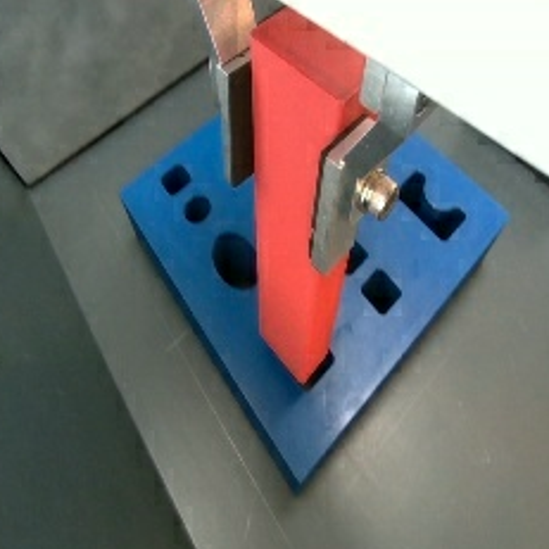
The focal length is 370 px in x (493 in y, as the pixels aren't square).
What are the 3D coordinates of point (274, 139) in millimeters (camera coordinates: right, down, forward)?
(0, -39, 144)

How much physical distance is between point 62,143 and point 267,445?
324mm

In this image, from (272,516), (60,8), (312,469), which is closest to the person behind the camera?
(312,469)

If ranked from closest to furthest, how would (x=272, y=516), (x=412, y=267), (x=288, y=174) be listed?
(x=288, y=174), (x=272, y=516), (x=412, y=267)

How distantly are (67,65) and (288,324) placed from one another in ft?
1.122

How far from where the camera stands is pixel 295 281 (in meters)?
0.182

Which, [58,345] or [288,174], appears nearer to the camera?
[288,174]

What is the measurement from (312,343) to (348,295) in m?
0.075

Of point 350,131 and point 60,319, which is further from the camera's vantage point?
point 60,319

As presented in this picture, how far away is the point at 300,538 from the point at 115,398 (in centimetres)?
15.9

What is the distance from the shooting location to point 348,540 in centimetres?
25.3

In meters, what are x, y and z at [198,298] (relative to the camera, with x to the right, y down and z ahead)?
(-0.056, 0.013, 0.272)

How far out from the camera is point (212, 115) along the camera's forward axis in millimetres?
423

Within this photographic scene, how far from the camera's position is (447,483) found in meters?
0.267

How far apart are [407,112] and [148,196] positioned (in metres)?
0.258

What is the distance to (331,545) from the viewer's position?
252 mm

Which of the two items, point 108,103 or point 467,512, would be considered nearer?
point 467,512

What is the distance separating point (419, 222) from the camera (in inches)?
11.70

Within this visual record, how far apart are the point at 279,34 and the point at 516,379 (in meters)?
0.283

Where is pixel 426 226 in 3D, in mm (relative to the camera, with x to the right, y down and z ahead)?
(130, -31, 324)

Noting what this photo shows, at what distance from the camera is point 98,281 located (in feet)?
1.108

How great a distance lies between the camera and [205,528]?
10.09 inches

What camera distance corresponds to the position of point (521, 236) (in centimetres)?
35.1
